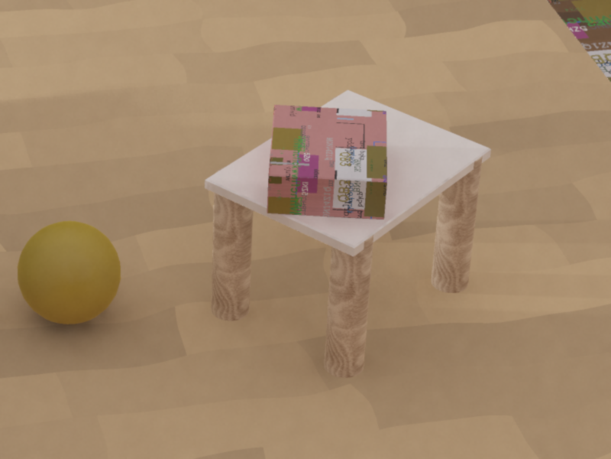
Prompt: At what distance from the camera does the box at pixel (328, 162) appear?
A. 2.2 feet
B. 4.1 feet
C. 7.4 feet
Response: B. 4.1 feet

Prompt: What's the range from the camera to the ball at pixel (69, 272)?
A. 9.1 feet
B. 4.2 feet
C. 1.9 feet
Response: B. 4.2 feet

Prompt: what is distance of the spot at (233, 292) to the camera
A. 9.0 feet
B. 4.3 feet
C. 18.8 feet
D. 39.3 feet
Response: B. 4.3 feet

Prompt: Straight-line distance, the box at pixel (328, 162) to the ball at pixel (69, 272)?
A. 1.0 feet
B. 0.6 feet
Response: B. 0.6 feet

